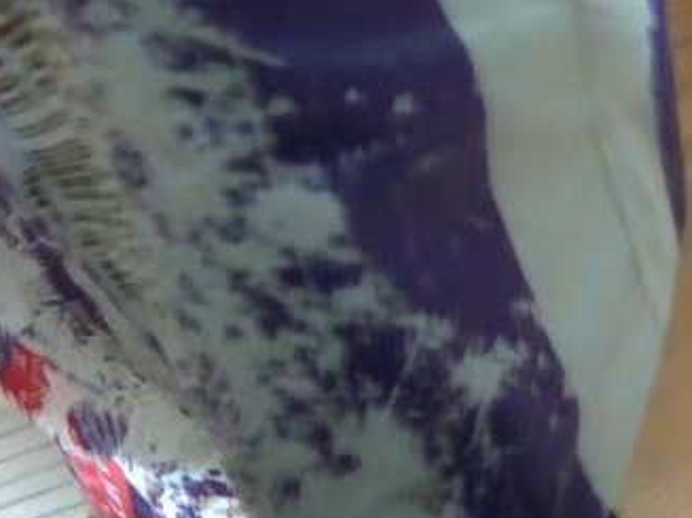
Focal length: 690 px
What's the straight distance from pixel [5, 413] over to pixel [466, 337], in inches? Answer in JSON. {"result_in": 5.4}
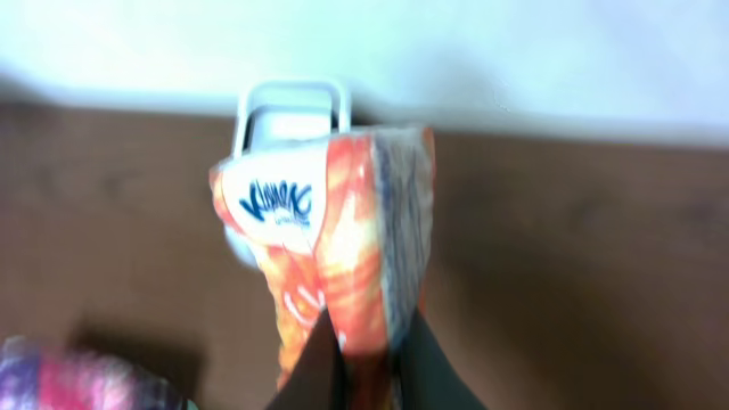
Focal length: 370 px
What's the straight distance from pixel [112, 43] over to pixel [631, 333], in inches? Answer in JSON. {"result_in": 19.5}
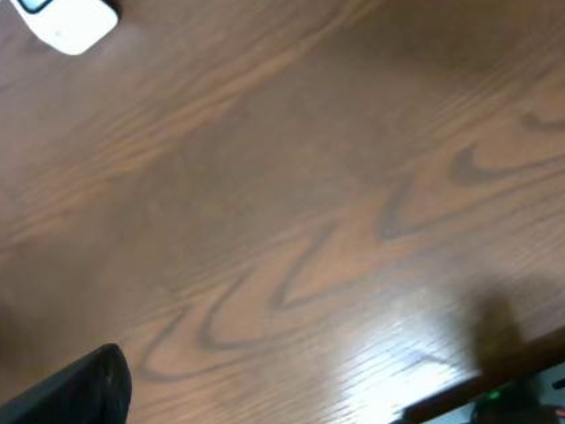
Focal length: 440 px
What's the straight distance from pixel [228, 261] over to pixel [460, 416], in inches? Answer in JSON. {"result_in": 11.0}
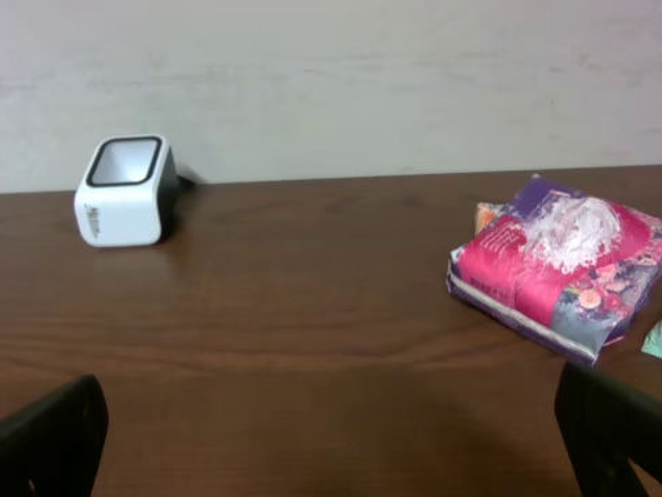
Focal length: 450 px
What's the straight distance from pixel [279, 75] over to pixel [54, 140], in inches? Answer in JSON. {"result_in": 12.3}
